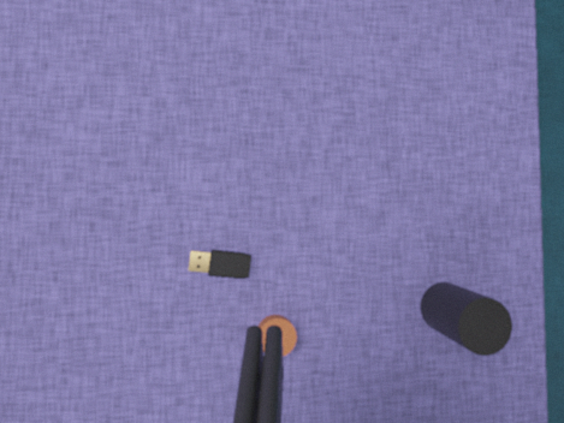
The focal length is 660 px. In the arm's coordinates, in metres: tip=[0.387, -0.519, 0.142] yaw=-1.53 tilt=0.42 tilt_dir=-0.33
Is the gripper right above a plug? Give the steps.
Plug: pixel (220, 263)
Spot straight below the gripper: (229, 261)
Gap right in the picture ≈ -0.005 m
Gap up in the picture ≈ -0.001 m
Picture right, in the arm's axes = (cos(yaw), sin(yaw)) = (cos(-1.53), sin(-1.53)) = (0.041, -0.999)
Picture up, in the arm's axes = (-sin(yaw), cos(yaw)) = (0.999, 0.041)
Move = gap right × picture right + gap up × picture up = -0.005 × (0.041, -0.999) + (-0.001) × (0.999, 0.041) = (-0.001, 0.005) m
Target = tip + move = (0.387, -0.519) + (-0.001, 0.005) = (0.386, -0.514) m
Length of the move = √((-0.001)² + 0.005²) = 0.005 m
Lined up (within 0.02 m)? 0.005 < 0.02, so yes
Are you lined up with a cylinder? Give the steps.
Cylinder: pixel (467, 317)
Spot straight below the gripper: (229, 261)
Gap right in the picture ≈ 0.125 m
Gap up in the picture ≈ -0.028 m
Picture right, in the arm's axes = (cos(yaw), sin(yaw)) = (cos(-1.53), sin(-1.53)) = (0.041, -0.999)
Picture up, in the arm's axes = (-sin(yaw), cos(yaw)) = (0.999, 0.041)
Move = gap right × picture right + gap up × picture up = 0.125 × (0.041, -0.999) + (-0.028) × (0.999, 0.041) = (-0.023, -0.126) m
Target = tip + move = (0.387, -0.519) + (-0.023, -0.126) = (0.364, -0.645) m
Length of the move = √((-0.023)² + (-0.126)²) = 0.128 m
Lined up (within 0.02 m)? 0.128 ≥ 0.02, so no
